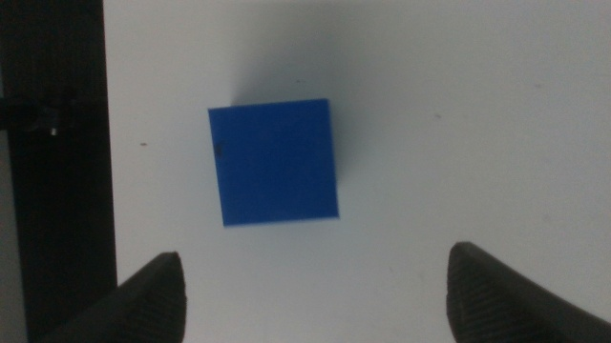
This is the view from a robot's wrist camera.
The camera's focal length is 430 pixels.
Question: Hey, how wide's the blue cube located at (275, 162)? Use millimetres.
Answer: I'd estimate 49 mm.

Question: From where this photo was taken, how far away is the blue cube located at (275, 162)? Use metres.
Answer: Depth: 0.178 m.

